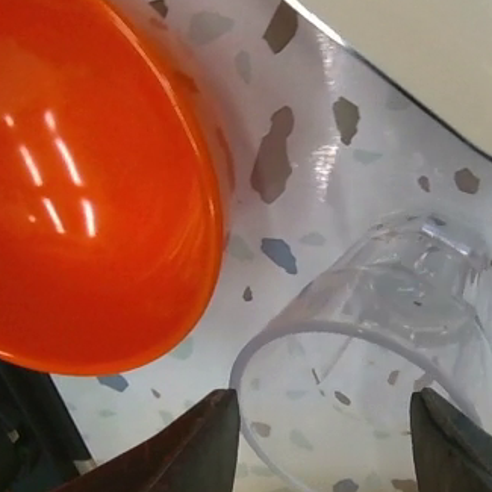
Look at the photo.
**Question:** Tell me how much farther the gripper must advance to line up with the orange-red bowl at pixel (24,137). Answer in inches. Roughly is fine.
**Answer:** 3 in

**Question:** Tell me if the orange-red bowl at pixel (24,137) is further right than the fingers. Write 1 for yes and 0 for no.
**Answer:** 0

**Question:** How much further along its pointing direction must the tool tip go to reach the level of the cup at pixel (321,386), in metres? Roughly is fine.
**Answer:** 0.05 m

